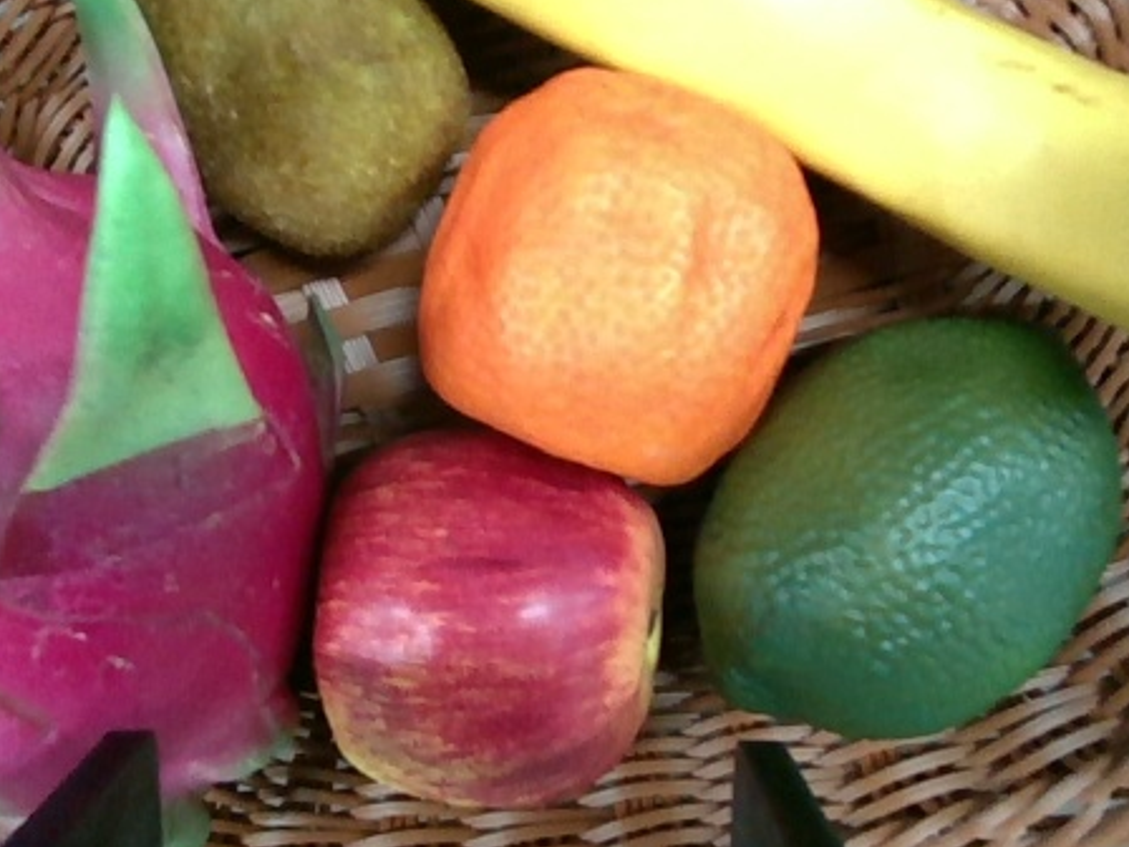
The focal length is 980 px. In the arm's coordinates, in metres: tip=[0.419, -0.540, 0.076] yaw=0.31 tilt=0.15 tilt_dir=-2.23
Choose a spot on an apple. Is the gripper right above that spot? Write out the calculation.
Apple: pixel (487, 621)
Spot straight below the gripper: (452, 782)
Offset right in the image ≈ 0.006 m
Offset up in the image ≈ 0.029 m
Image right, in the arm's axes = (cos(yaw), sin(yaw)) = (cos(0.31), sin(0.31)) = (0.952, 0.305)
Image up, in the arm's axes = (-sin(yaw), cos(yaw)) = (-0.305, 0.952)
Move = offset right * image right + offset up * image up = 0.006 * (0.952, 0.305) + 0.029 * (-0.305, 0.952) = (-0.003, 0.029) m
Goal = tip + move = (0.419, -0.540) + (-0.003, 0.029) = (0.416, -0.511) m
Length of the move = sqrt((-0.003)^2 + 0.029^2) = 0.029 m
Lined up (within 0.02 m)? 0.029 >= 0.02, so no
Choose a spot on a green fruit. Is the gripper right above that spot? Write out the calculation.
Green fruit: pixel (913, 525)
Spot straight below the gripper: (452, 782)
Offset right in the image ≈ 0.076 m
Offset up in the image ≈ 0.045 m
Image right, in the arm's axes = (cos(yaw), sin(yaw)) = (cos(0.31), sin(0.31)) = (0.952, 0.305)
Image up, in the arm's axes = (-sin(yaw), cos(yaw)) = (-0.305, 0.952)
Move = offset right * image right + offset up * image up = 0.076 * (0.952, 0.305) + 0.045 * (-0.305, 0.952) = (0.059, 0.066) m
Goal = tip + move = (0.419, -0.540) + (0.059, 0.066) = (0.478, -0.474) m
Length of the move = sqrt(0.059^2 + 0.066^2) = 0.089 m
Lined up (within 0.02 m)? 0.089 >= 0.02, so no
